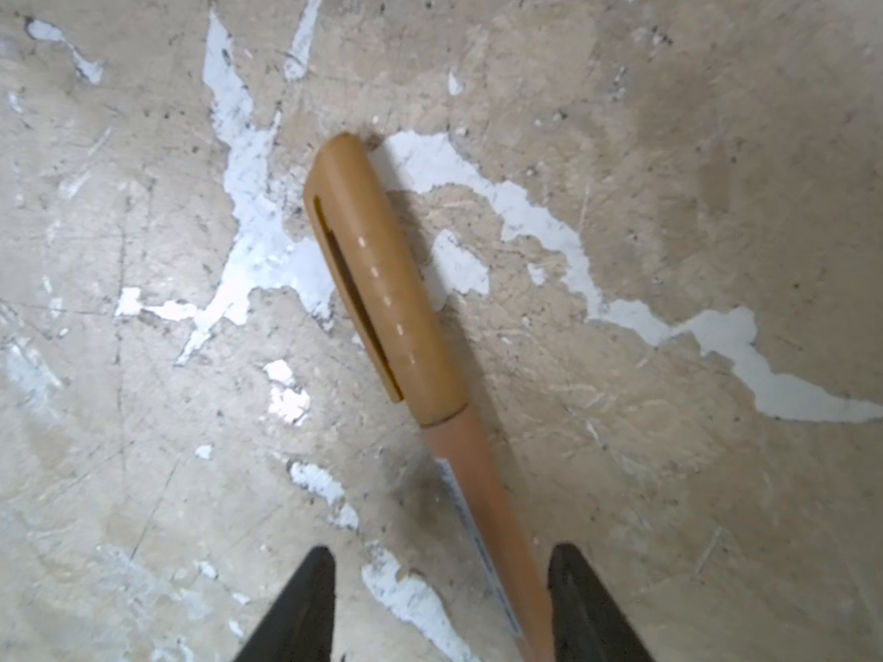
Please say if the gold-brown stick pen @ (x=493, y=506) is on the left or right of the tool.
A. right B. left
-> A.
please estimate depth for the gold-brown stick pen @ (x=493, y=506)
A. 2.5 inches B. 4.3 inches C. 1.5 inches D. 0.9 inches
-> B.
